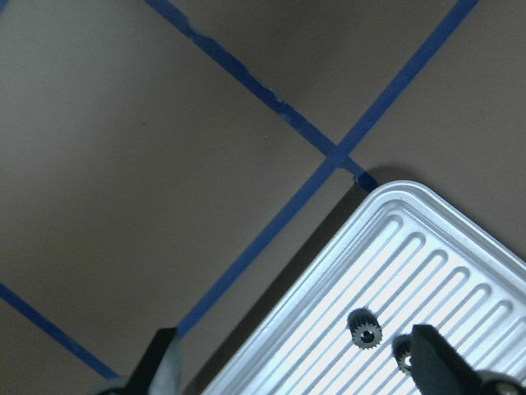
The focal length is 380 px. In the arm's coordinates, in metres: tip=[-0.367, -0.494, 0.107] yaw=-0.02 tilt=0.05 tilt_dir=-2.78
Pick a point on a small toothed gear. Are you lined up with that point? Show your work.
Small toothed gear: pixel (364, 327)
Where the gripper would land: (289, 257)
Offset right in the picture ~ 0.052 m
Offset up in the picture ~ -0.047 m
Picture right, in the arm's axes = (cos(yaw), sin(yaw)) = (cos(-0.02), sin(-0.02)) = (1.000, -0.020)
Picture up, in the arm's axes = (-sin(yaw), cos(yaw)) = (0.020, 1.000)
Move = offset right * picture right + offset up * picture up = 0.052 * (1.000, -0.020) + (-0.047) * (0.020, 1.000) = (0.051, -0.048) m
Target = tip + move = (-0.367, -0.494) + (0.051, -0.048) = (-0.316, -0.542) m
Length of the move = sqrt(0.051**2 + (-0.048)**2) = 0.070 m
Lined up (within 0.02 m)? 0.070 >= 0.02, so no
